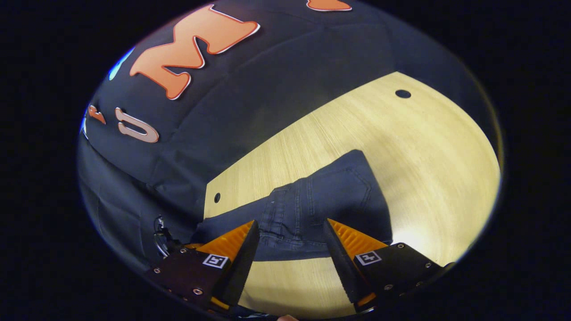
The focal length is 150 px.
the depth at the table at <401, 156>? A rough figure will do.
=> It's about 24 cm away.
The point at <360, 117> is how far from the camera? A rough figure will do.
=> It's roughly 36 cm from the lens.
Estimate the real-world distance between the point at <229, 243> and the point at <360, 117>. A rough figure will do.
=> Somewhere around 44 cm.
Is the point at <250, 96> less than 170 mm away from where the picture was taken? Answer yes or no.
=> No
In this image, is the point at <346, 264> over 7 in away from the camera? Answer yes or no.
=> No
